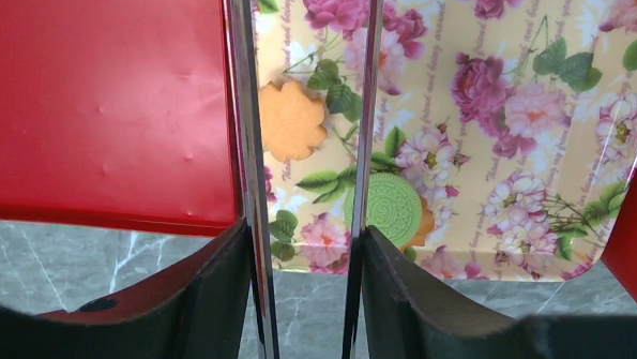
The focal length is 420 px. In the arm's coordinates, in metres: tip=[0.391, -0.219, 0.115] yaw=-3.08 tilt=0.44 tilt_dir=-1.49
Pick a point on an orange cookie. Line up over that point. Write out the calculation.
Orange cookie: pixel (293, 117)
Spot straight below the gripper: (316, 147)
Gap right in the image ≈ -0.012 m
Gap up in the image ≈ 0.016 m
Image right, in the arm's axes = (cos(yaw), sin(yaw)) = (cos(-3.08), sin(-3.08)) = (-0.998, -0.062)
Image up, in the arm's axes = (-sin(yaw), cos(yaw)) = (0.062, -0.998)
Move = gap right × image right + gap up × image up = -0.012 × (-0.998, -0.062) + 0.016 × (0.062, -0.998) = (0.013, -0.015) m
New position = tip + move = (0.391, -0.219) + (0.013, -0.015) = (0.404, -0.234) m
Distance to move = √(0.013² + (-0.015)²) = 0.01985 m
Lined up to begin with (within 0.02 m)? 0.01985 < 0.02, so yes
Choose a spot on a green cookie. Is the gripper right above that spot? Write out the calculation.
Green cookie: pixel (395, 210)
Spot straight below the gripper: (316, 147)
Gap right in the image ≈ 0.044 m
Gap up in the image ≈ -0.036 m
Image right, in the arm's axes = (cos(yaw), sin(yaw)) = (cos(-3.08), sin(-3.08)) = (-0.998, -0.062)
Image up, in the arm's axes = (-sin(yaw), cos(yaw)) = (0.062, -0.998)
Move = gap right × image right + gap up × image up = 0.044 × (-0.998, -0.062) + (-0.036) × (0.062, -0.998) = (-0.046, 0.033) m
New position = tip + move = (0.391, -0.219) + (-0.046, 0.033) = (0.345, -0.186) m
Distance to move = √((-0.046)² + 0.033²) = 0.057 m
Lined up (within 0.02 m)? 0.057 ≥ 0.02, so no
